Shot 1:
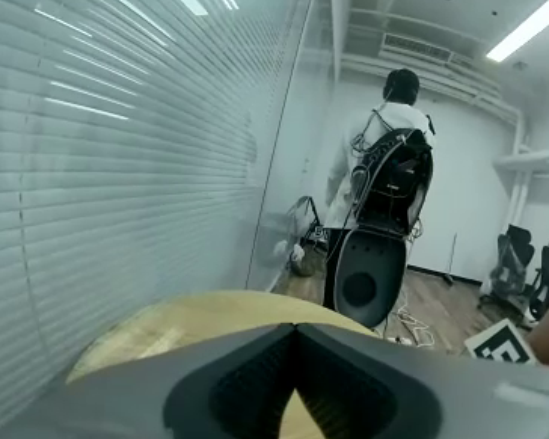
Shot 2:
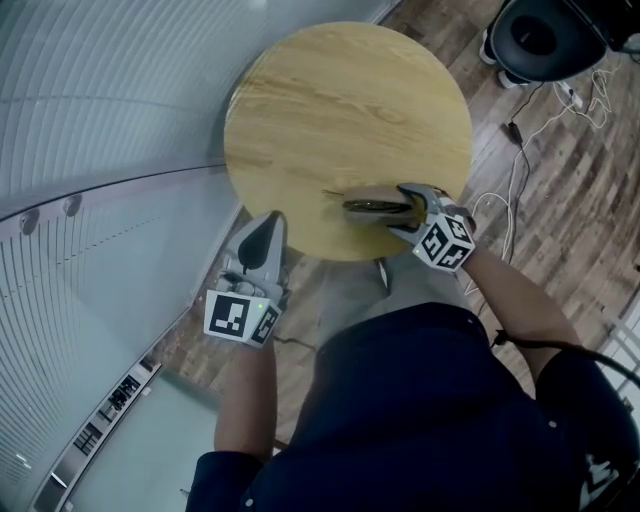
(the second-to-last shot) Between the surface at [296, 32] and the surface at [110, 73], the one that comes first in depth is the surface at [110, 73].
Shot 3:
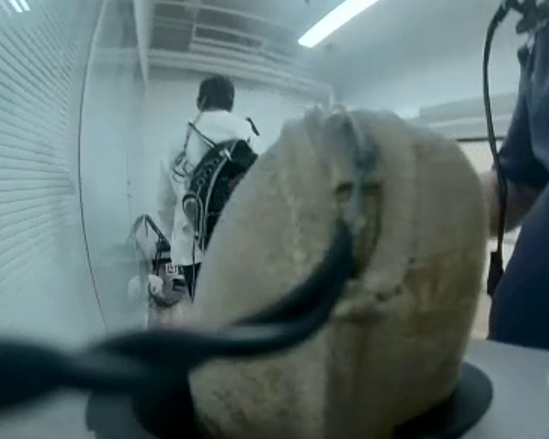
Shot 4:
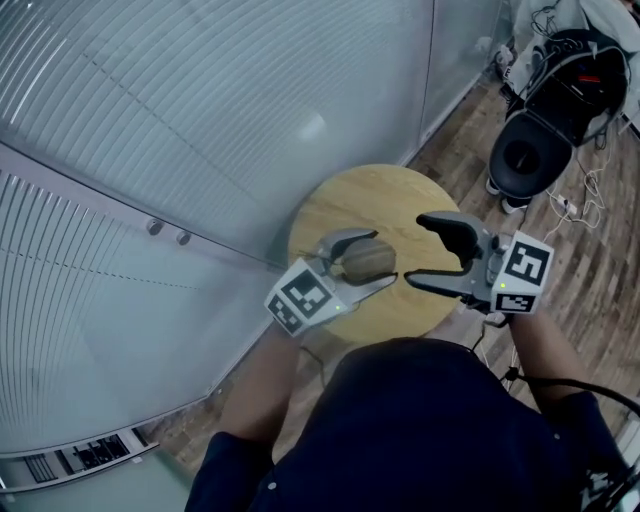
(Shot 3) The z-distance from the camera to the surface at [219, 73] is 2.748 metres.
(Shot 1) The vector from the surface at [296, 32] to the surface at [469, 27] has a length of 2.696 metres.
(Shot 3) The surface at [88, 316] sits 0.603 metres from the camera.
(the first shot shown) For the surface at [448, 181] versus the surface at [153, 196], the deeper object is the surface at [448, 181].
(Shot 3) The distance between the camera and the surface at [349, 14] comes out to 1.716 metres.
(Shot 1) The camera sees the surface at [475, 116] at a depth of 2.544 metres.
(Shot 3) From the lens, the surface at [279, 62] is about 3.109 metres away.
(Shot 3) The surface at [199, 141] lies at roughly 0.844 metres from the camera.
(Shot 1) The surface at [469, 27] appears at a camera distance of 1.589 metres.
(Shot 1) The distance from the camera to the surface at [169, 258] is 0.528 metres.
